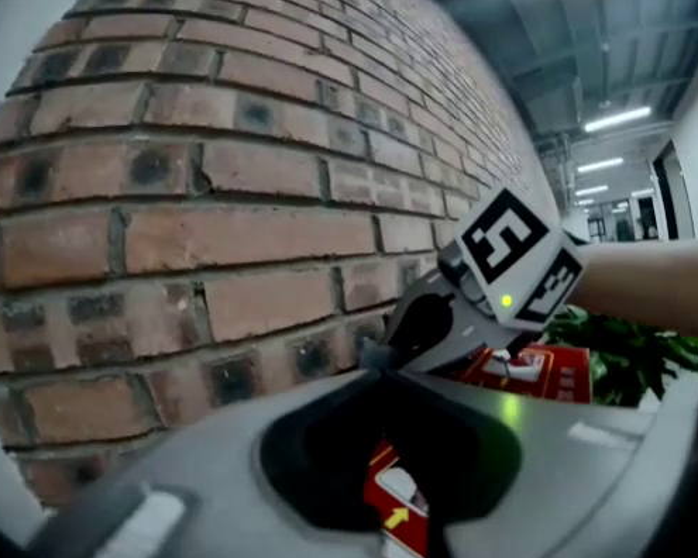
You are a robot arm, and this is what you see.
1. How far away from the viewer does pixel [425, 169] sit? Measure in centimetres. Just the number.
31.5
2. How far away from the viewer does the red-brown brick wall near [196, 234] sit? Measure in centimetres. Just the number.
14.5
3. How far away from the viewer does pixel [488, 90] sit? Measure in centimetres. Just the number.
77.0
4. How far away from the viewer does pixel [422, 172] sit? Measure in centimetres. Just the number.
31.0
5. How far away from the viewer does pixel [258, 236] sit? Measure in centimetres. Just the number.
17.2
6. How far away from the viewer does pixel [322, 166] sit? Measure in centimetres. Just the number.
20.7
